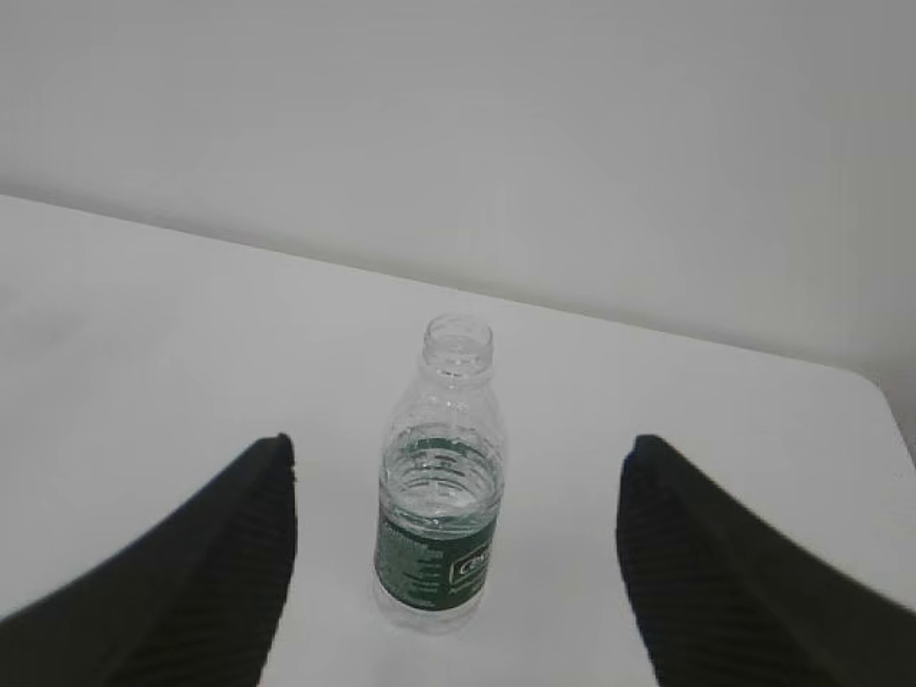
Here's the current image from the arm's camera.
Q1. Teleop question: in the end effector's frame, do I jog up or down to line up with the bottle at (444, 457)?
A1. Down.

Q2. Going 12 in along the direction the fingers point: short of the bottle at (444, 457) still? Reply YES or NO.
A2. NO.

